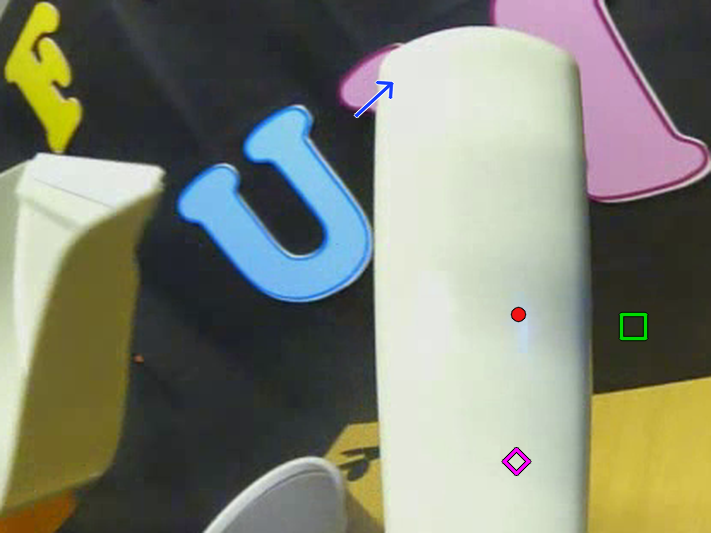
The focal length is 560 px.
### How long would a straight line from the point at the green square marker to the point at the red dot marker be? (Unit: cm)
61 centimeters.

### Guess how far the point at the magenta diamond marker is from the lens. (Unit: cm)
8 centimeters.

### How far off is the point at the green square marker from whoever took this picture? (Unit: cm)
60 centimeters.

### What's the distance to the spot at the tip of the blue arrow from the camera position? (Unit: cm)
10 centimeters.

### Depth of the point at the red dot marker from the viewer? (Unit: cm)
8 centimeters.

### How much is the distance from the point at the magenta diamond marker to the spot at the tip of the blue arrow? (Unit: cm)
8 centimeters.

